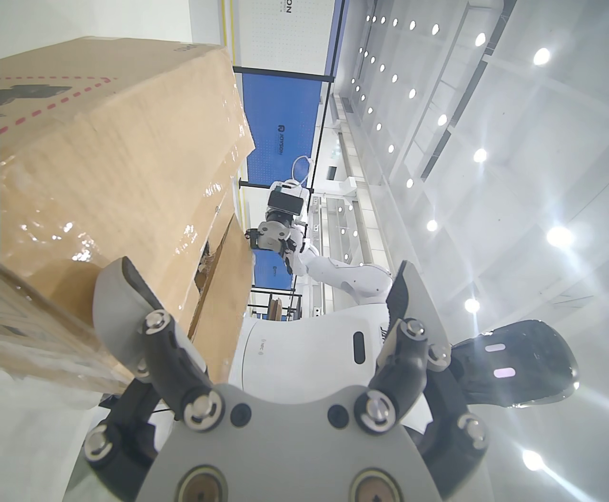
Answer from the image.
camera to the point at column 495, row 303 longer than camera to the point at column 528, row 145?
Yes.
Measure the point at column 425, row 360 to the point at column 495, row 303, straight line. [m] Number only.
4.742
Is the point at column 289, row 218 more than 0.3 meters from where the picture was taken?
Yes.
I'd like to know which is nearer the camera: the point at column 425, row 360 or the point at column 483, row 354.
point at column 425, row 360
